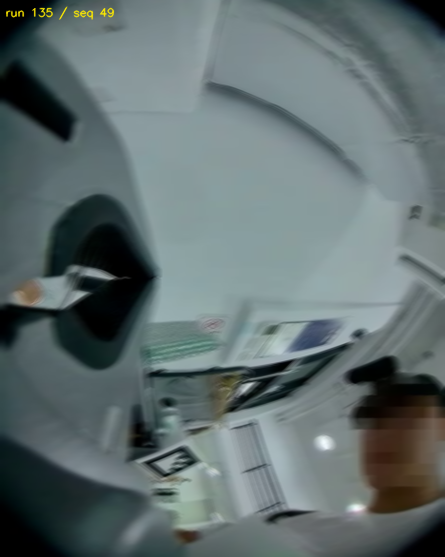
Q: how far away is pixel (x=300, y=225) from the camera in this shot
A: around 0.406m
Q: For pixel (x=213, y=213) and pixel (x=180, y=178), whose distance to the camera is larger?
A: pixel (x=213, y=213)
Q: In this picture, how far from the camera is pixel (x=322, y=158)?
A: around 0.292m
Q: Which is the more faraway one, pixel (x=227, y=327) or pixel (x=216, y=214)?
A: pixel (x=227, y=327)
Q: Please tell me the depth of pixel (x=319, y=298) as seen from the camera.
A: around 0.634m
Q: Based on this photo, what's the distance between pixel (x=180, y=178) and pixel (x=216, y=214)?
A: around 0.122m
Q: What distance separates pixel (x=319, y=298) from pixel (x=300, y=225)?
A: around 0.424m
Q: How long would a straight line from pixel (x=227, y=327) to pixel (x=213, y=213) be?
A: around 0.454m
